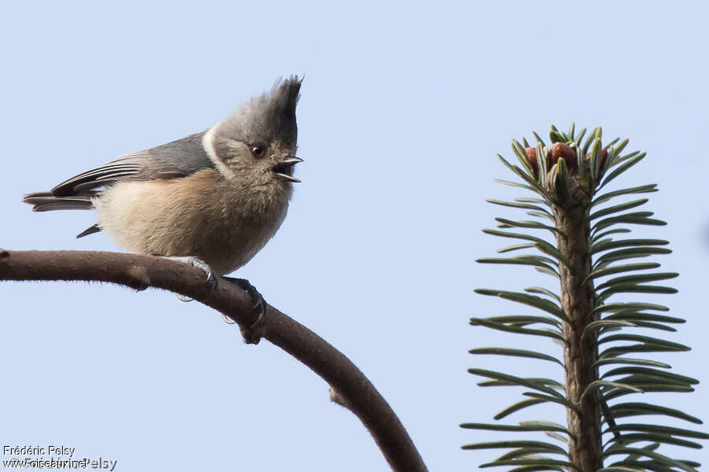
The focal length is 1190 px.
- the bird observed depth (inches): 16.7
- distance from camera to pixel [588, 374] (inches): 10.2
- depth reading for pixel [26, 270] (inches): 10.4
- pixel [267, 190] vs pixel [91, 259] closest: pixel [91, 259]
